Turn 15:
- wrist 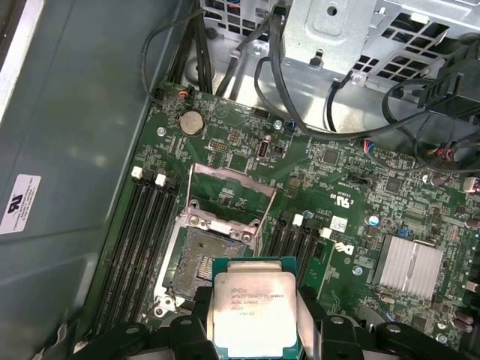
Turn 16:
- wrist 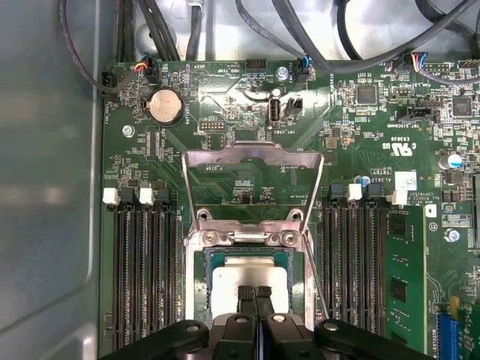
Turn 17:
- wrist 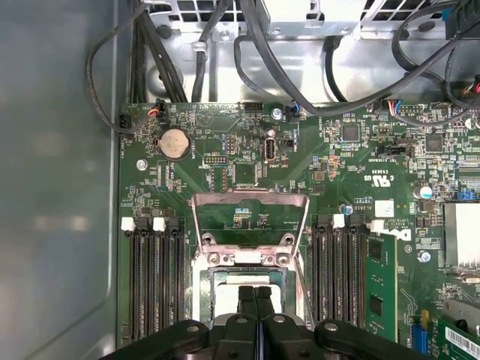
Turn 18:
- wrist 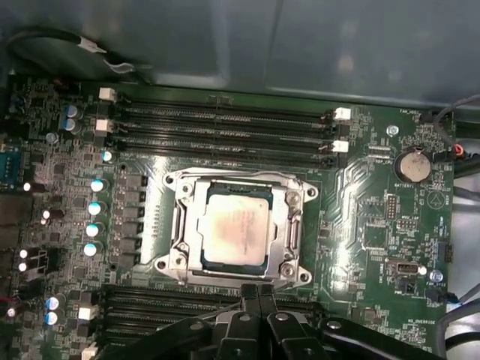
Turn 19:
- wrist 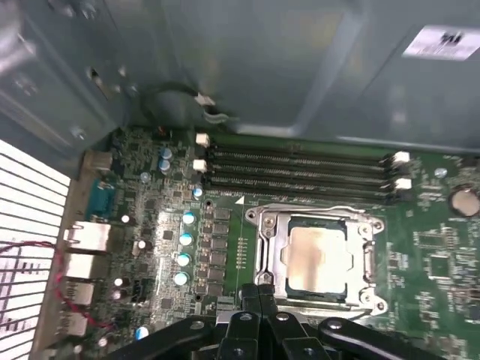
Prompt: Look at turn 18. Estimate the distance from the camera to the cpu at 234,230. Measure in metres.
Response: It's about 0.189 m away.

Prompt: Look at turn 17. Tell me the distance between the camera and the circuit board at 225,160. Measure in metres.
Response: About 0.209 m.

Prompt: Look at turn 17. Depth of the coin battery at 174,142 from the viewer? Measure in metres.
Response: Depth: 0.204 m.

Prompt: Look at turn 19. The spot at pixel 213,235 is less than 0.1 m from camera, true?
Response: no

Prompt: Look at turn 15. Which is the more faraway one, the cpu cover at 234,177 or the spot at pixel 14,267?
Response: The cpu cover at 234,177, I'd say.

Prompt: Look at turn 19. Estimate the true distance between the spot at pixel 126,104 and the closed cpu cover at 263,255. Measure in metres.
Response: Roughly 0.136 m.

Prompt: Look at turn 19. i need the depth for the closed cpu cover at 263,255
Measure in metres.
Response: 0.208 m or so.

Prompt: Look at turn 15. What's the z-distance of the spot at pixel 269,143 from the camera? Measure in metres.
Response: That's 0.247 m.

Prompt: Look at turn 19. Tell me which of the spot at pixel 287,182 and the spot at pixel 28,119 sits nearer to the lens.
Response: The spot at pixel 28,119, it seems.

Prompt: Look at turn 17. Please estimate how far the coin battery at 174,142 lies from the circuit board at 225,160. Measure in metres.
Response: roughly 0.038 m

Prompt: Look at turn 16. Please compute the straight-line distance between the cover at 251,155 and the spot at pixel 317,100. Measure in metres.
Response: Close to 0.081 m.

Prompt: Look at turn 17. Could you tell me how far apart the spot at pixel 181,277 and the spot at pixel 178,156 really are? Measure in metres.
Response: About 0.083 m apart.

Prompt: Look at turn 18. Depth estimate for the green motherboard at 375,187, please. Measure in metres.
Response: Depth: 0.199 m.

